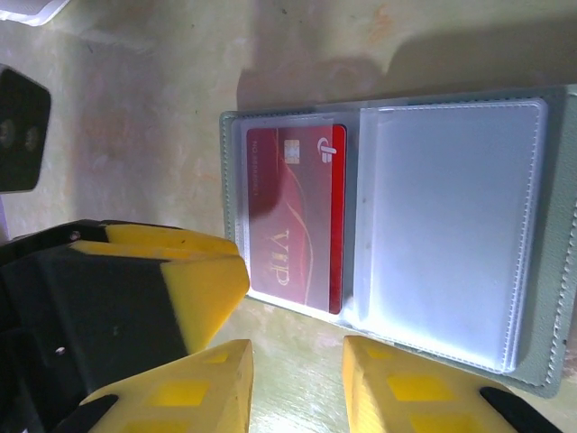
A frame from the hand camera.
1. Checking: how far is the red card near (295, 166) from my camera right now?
I'd estimate 0.162 m.
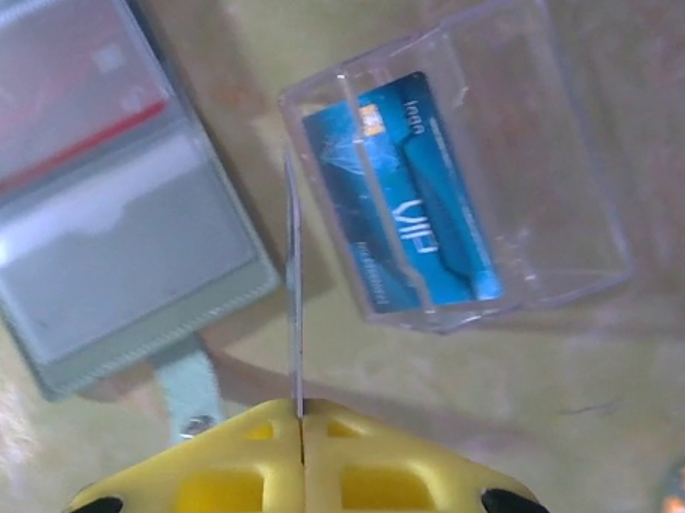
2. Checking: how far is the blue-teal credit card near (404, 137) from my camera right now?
I'd estimate 0.210 m.
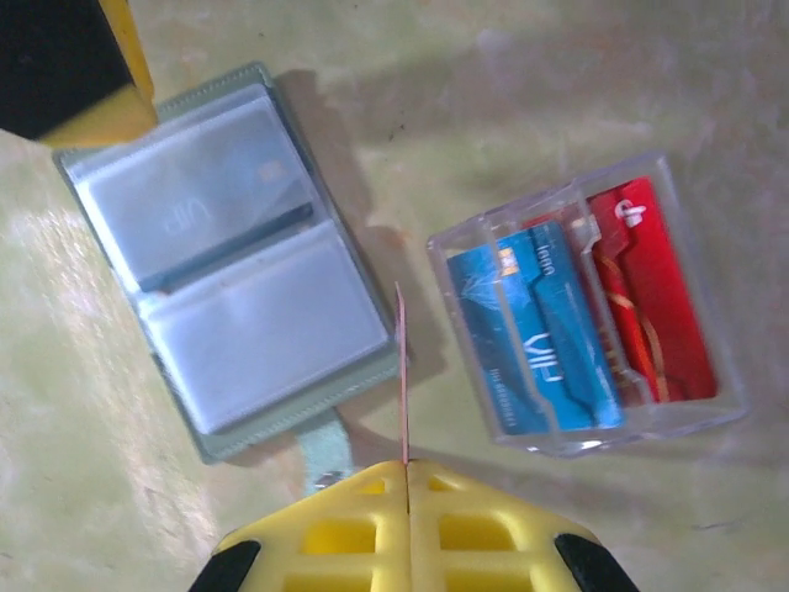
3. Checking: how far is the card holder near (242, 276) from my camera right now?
I'd estimate 0.215 m.
